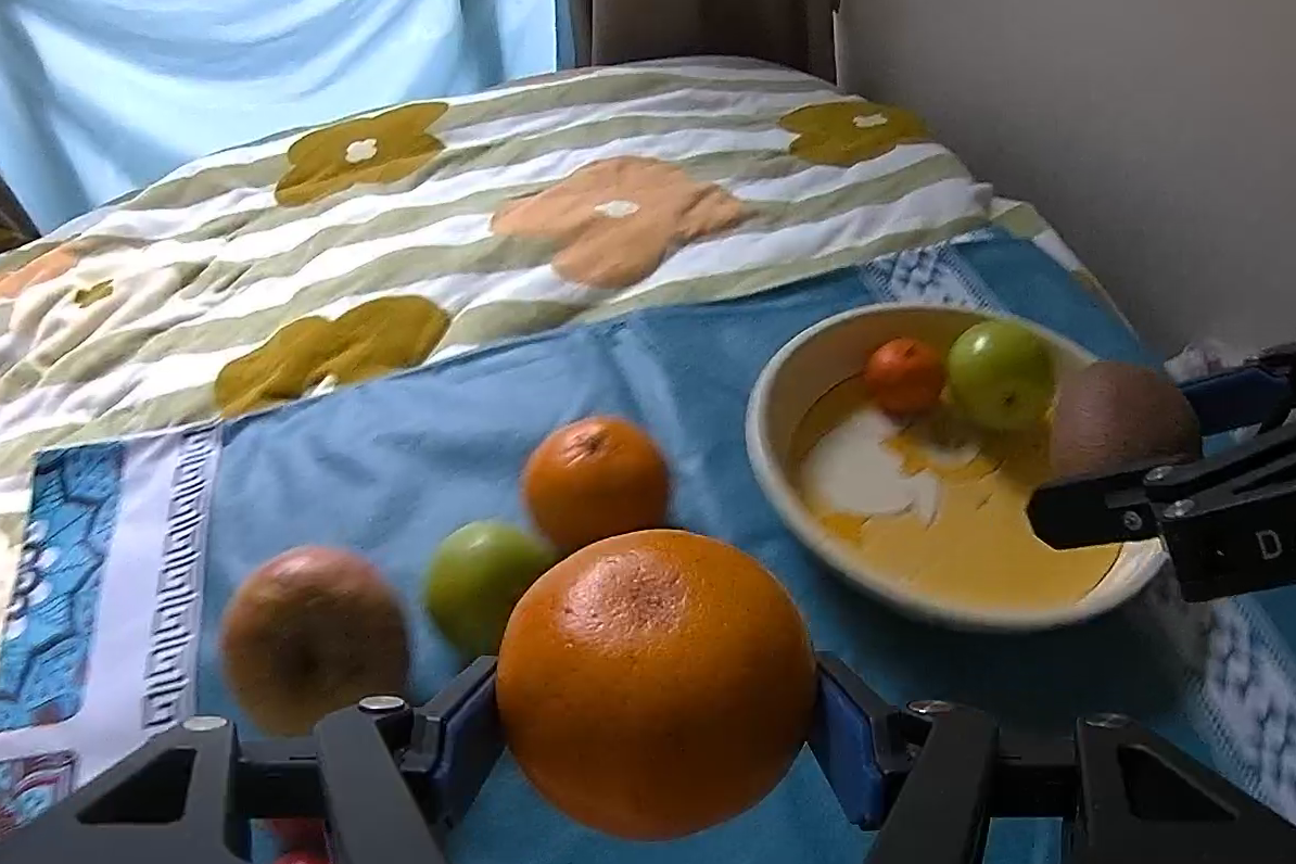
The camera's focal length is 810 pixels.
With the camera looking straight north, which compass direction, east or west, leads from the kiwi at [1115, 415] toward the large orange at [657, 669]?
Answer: west
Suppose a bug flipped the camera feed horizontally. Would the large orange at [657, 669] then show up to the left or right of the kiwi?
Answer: right
